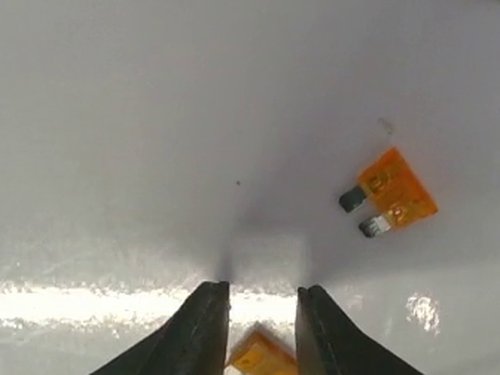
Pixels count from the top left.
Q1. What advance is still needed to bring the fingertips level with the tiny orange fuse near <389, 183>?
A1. Looks like 17 millimetres.

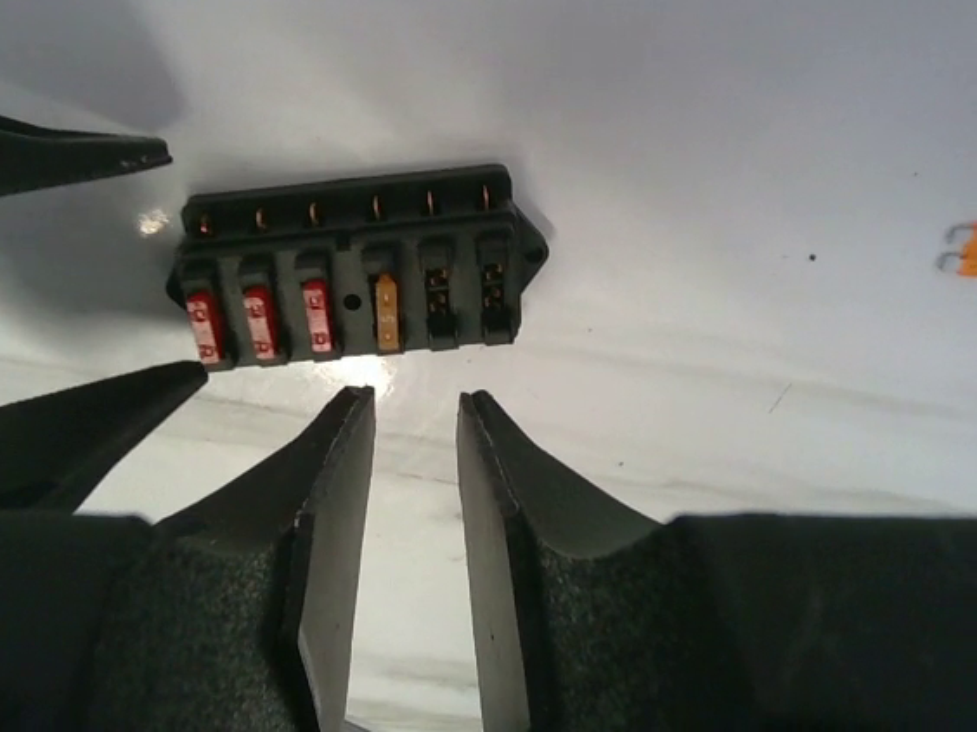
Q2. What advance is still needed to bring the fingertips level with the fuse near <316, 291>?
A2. Looks like 46 millimetres.

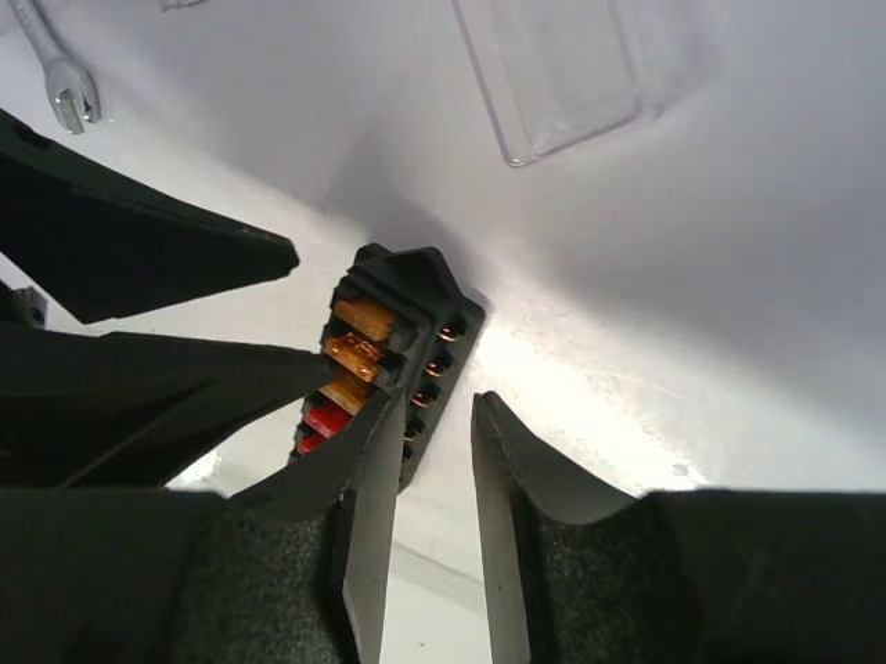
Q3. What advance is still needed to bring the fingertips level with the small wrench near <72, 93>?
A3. Looks like 173 millimetres.

